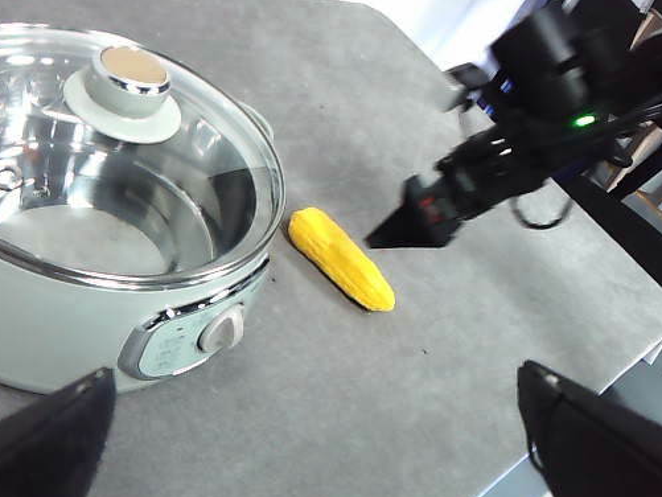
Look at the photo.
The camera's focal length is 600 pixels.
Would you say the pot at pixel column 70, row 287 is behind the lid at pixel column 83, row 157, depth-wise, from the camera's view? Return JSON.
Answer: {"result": false}
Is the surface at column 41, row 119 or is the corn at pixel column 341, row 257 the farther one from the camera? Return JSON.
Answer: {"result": "corn at pixel column 341, row 257"}
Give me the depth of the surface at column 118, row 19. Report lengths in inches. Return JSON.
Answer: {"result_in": 29.3}
